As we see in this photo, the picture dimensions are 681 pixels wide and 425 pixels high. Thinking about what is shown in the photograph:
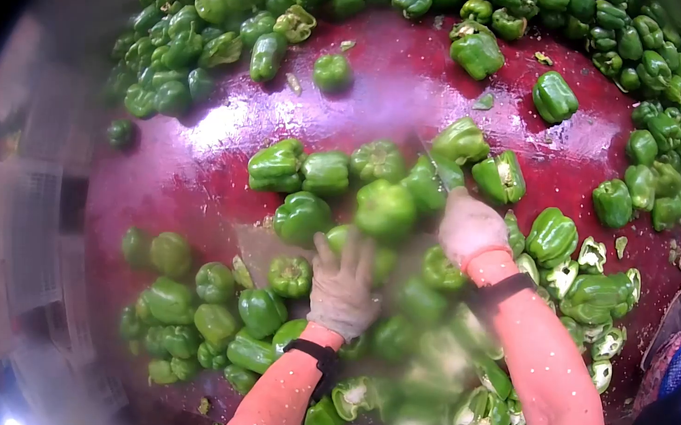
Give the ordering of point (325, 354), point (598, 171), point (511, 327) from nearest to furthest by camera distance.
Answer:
point (511, 327) < point (325, 354) < point (598, 171)

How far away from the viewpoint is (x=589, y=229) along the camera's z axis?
1.279 ft

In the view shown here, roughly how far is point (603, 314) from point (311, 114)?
0.630m

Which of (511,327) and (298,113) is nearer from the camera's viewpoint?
(511,327)

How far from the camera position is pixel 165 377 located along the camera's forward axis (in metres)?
0.483

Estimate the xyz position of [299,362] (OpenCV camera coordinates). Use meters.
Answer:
(-0.057, 0.179, 0.313)

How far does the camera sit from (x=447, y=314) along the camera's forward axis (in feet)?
1.309

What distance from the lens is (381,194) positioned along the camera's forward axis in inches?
15.71

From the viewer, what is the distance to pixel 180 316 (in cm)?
44.9

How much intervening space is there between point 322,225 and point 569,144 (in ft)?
1.594

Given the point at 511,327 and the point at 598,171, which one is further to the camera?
the point at 598,171

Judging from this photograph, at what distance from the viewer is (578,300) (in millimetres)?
348

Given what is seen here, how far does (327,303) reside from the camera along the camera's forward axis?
0.385m

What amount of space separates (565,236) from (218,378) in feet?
2.383

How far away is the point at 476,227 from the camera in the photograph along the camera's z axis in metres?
0.308

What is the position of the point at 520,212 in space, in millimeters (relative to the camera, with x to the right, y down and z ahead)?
(305, -7, 421)

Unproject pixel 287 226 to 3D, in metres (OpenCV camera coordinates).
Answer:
(-0.076, 0.020, 0.405)

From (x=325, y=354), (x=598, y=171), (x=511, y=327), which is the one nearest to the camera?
(x=511, y=327)

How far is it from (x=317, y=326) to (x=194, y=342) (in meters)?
0.323

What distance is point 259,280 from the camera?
1.651 feet

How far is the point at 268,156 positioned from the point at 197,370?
0.484m

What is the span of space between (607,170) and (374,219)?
0.501 meters
